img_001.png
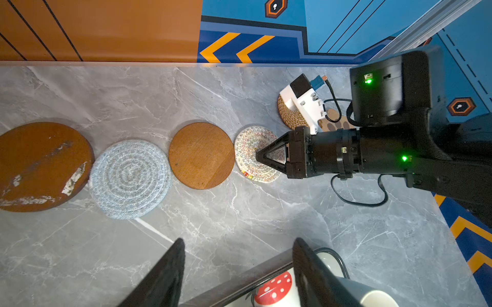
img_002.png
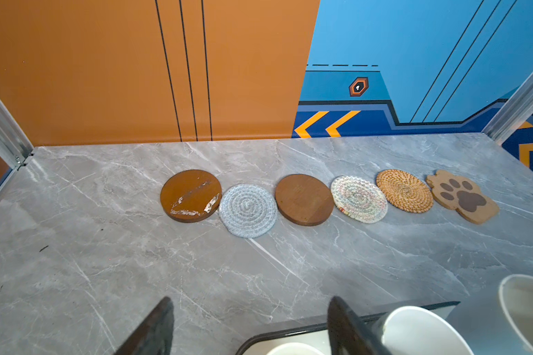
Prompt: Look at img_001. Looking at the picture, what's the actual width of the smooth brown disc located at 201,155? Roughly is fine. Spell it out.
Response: Eleven centimetres

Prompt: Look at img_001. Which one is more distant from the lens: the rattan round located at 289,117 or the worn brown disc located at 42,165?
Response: The rattan round

